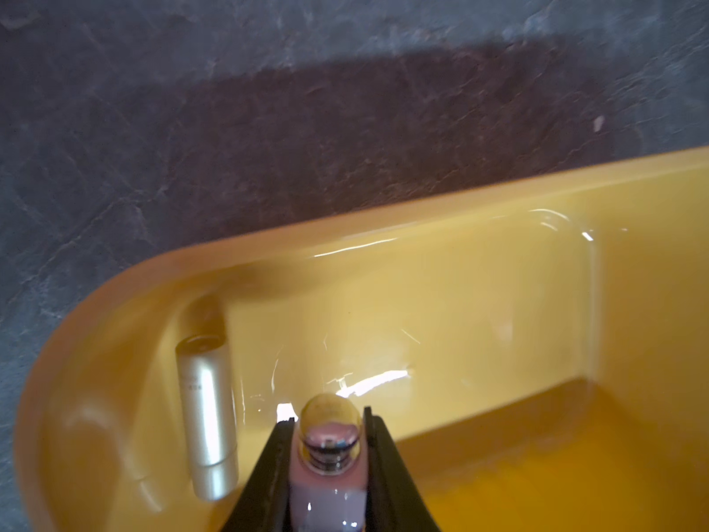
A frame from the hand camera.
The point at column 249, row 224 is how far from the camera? around 128 millimetres
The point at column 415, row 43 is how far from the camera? around 133 millimetres
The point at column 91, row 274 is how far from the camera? around 114 millimetres
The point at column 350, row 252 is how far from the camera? around 137 millimetres
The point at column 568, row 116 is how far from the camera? around 160 millimetres
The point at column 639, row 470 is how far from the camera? around 164 millimetres
